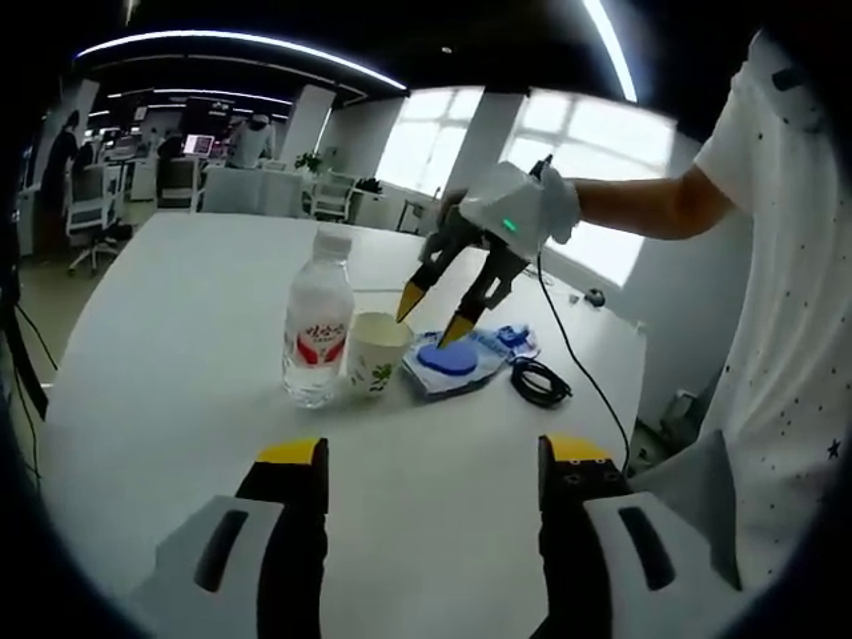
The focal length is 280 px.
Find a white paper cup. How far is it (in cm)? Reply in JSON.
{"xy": [380, 360], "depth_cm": 27.7}
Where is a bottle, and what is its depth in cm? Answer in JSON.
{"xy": [321, 306], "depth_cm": 21.1}
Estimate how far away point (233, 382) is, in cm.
23.8
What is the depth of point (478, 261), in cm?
132.5
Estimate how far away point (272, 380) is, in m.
0.268
